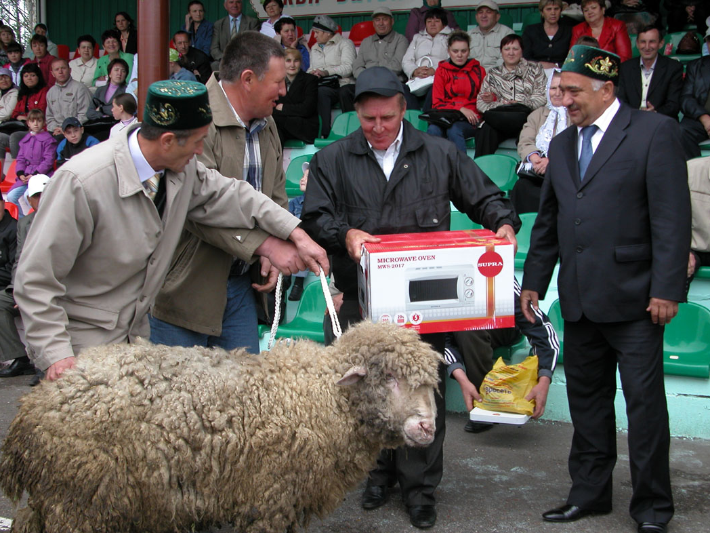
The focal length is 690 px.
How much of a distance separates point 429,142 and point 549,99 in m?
4.66

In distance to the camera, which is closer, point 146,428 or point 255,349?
point 146,428

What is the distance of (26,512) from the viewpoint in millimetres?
2595

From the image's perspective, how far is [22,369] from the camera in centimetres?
730

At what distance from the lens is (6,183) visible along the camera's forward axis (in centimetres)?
1158

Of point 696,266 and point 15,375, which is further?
point 15,375

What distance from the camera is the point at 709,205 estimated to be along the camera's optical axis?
577 cm

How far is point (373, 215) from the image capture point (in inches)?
150

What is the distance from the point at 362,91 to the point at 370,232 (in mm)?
760

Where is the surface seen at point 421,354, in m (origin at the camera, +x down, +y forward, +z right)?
(0.36, 2.81, 0.27)

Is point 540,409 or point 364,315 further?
point 540,409

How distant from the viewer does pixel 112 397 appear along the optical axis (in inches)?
98.8

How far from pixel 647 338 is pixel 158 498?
2.50 metres

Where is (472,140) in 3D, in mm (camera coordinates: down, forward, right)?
(-1652, 9099, 1544)

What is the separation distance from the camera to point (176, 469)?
101 inches

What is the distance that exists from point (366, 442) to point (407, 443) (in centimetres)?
20

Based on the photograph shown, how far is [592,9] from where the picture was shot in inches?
346

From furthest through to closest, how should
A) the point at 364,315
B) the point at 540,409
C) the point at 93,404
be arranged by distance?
1. the point at 540,409
2. the point at 364,315
3. the point at 93,404

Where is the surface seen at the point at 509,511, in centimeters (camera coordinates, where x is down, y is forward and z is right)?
(138, 389, 87)

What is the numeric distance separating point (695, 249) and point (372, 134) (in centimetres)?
349

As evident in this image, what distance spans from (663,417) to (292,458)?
200 cm

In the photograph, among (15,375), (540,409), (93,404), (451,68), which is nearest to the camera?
(93,404)

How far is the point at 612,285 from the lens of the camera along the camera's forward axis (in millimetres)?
3584
